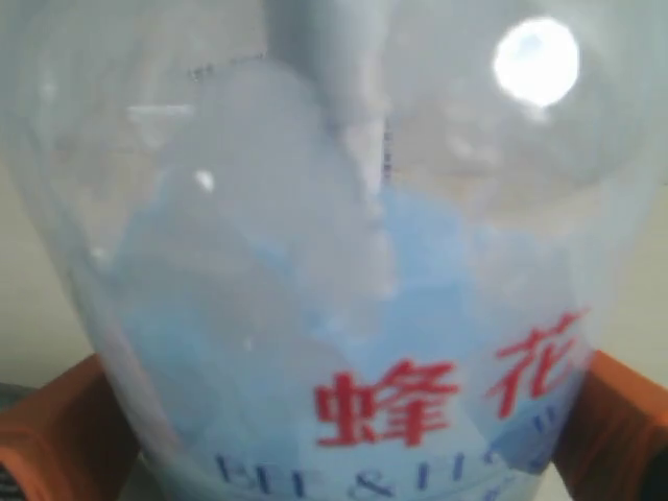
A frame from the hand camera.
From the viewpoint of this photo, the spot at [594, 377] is 9.0 cm away.
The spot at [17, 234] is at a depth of 32.5 cm.
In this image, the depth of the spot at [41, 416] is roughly 8.1 cm.
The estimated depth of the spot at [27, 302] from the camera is 27.9 cm.
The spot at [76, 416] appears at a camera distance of 8.3 cm.
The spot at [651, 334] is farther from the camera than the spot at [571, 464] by 15.8 cm.
